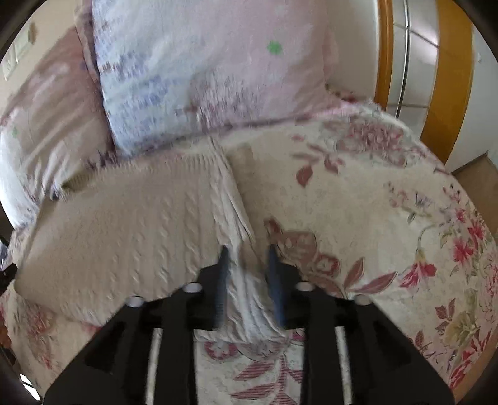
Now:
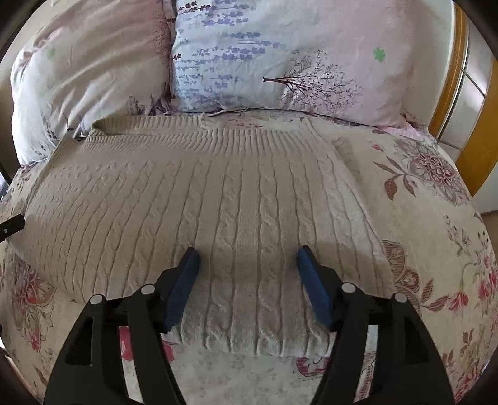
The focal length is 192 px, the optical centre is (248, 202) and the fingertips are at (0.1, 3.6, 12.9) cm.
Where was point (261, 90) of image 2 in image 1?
[178, 122]
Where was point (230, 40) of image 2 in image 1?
[140, 89]
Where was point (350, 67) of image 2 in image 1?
[247, 73]
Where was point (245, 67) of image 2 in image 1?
[157, 108]
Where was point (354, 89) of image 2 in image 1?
[257, 90]
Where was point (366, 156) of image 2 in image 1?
[280, 151]
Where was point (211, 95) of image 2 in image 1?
[140, 139]
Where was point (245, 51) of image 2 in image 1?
[153, 94]
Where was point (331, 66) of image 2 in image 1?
[228, 79]
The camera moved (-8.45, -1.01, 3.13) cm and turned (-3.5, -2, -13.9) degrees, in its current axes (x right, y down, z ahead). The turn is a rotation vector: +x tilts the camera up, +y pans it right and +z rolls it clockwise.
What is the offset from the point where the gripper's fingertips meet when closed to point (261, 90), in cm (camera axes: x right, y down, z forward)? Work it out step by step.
Match in image 1: (178, 122)
Lens distortion: too large to triangulate
Estimated depth ≈ 23.0 cm
Right of the camera ≈ 1.8 cm
Down from the camera ≈ -15.3 cm
Offset = (right, down, depth) − fingertips = (1.8, -15.3, 23.0) − (0.1, 3.6, 12.9) = (1.7, -18.9, 10.1) cm
Is that point where the fingertips would close? no
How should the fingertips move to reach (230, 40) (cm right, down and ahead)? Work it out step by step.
Match in image 1: (140, 89)
Lens distortion: too large to triangulate
Estimated depth ≈ 17.8 cm
Right of the camera ≈ -2.4 cm
Down from the camera ≈ -20.7 cm
Offset = (right, down, depth) − fingertips = (-2.4, -20.7, 17.8) − (0.1, 3.6, 12.9) = (-2.5, -24.3, 4.9) cm
Is that point where the fingertips would close? no
